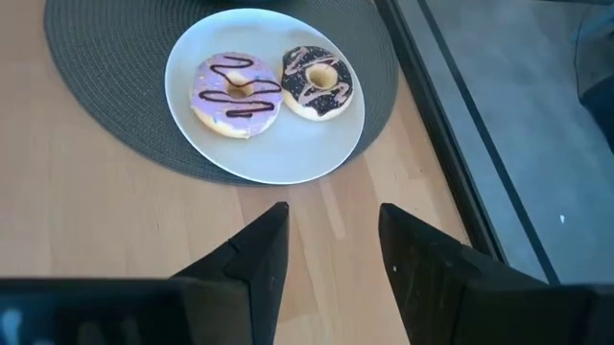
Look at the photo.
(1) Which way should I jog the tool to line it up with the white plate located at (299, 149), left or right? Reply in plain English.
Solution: In the photo, the white plate located at (299, 149) is found to the left of the gripper.
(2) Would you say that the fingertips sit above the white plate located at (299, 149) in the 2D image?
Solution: No.
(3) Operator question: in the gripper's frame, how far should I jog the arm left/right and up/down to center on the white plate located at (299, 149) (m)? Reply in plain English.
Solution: The alignment correction needed for the white plate located at (299, 149) in gripper coordinates is 0.020 m to the left and 0.032 m down.
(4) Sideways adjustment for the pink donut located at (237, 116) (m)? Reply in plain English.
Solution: Measured sideways from the fingers, the position of the pink donut located at (237, 116) is 0.074 m to the left.
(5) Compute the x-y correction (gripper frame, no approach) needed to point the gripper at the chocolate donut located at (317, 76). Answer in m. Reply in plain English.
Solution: The alignment correction needed for the chocolate donut located at (317, 76) in the gripper's own frame is 0.003 m to the left and 0.036 m up.
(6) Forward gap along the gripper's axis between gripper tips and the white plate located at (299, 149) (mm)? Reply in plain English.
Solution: In the gripper's forward direction, the gap from the tips to the white plate located at (299, 149) measures 200 mm.
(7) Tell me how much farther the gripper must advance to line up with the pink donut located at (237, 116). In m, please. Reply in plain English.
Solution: Ignoring sideways offset, the pink donut located at (237, 116) is ahead of the fingertips along the approach axis by 0.176 m.
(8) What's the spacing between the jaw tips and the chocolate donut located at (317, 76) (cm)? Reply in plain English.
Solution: The separation between the fingertips and the chocolate donut located at (317, 76) measures 24.0 cm.
